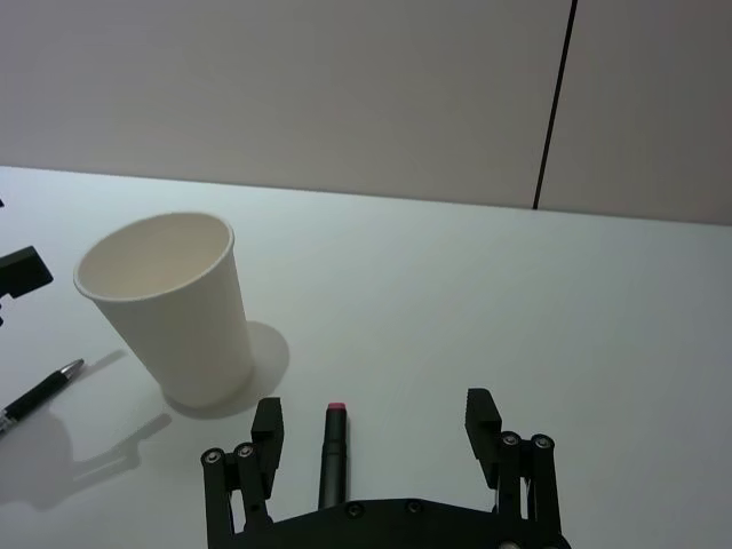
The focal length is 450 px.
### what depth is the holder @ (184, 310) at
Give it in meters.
0.246 m

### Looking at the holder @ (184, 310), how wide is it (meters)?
0.081 m

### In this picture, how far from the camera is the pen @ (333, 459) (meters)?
0.262 m

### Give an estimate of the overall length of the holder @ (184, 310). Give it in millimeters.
131 mm

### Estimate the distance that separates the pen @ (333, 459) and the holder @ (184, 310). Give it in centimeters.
12.0 cm

